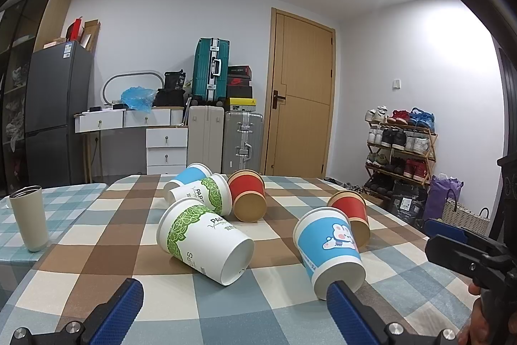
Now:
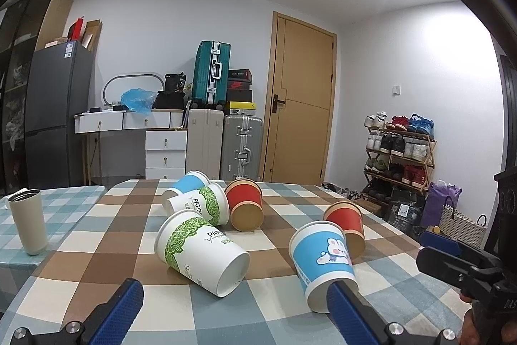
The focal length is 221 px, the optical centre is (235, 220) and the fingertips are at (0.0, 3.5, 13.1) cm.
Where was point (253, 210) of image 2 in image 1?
[256, 200]
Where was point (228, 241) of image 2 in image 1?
[231, 227]
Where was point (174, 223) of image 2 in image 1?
[176, 211]
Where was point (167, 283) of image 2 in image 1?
[170, 272]
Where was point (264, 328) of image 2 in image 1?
[270, 316]
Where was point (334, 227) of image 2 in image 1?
[339, 214]
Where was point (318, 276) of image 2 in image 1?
[325, 262]
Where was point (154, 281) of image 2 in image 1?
[156, 271]
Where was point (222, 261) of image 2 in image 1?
[226, 247]
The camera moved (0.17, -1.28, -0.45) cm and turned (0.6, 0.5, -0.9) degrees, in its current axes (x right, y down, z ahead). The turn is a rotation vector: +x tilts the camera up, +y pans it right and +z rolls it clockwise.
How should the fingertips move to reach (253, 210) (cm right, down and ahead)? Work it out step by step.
Match in image 1: (256, 200)
Lens distortion: small
Corrected for the turn = (256, 200) rotated by (-0.6, -0.5, 0.9) degrees = (254, 203)
Parallax in y = 203 − 210 = -7 px, too small to triangulate
Depth ≈ 39.3 cm
Right of the camera = (x − centre x) × depth ÷ focal length = (253 − 235) × 39.3 ÷ 221 = 3.2 cm
Down from the camera = (y − centre y) × depth ÷ focal length = (210 − 220) × 39.3 ÷ 221 = -1.8 cm
Offset = (right, down, depth) − fingertips = (3.2, -1.8, 39.3) − (0.0, 3.5, 13.1) = (3.2, -5.3, 26.2) cm
If I closed now, would that point be between the fingertips? no
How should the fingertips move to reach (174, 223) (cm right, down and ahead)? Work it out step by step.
Match in image 1: (176, 211)
Lens distortion: small
Corrected for the turn = (176, 211) rotated by (-0.6, -0.5, 0.9) degrees = (174, 212)
Parallax in y = 212 − 223 = -11 px
Pixels from centre = 212 − 220 = -8 px
Depth = (focal length × move down − pixels from centre × move ahead) ÷ parallax = (221 × (-1.28) − (-8) × (-0.45)) ÷ (-11) = (-282.88 − 3.6) ÷ (-11) = -286.48 ÷ (-11) = 26.0 cm
Right of the camera ≈ -7.5 cm
Down from the camera ≈ 0.3 cm
Offset = (right, down, depth) − fingertips = (-7.5, 0.3, 26.0) − (0.0, 3.5, 13.1) = (-7.5, -3.2, 12.9) cm
If I closed now, would that point be between the fingertips? no
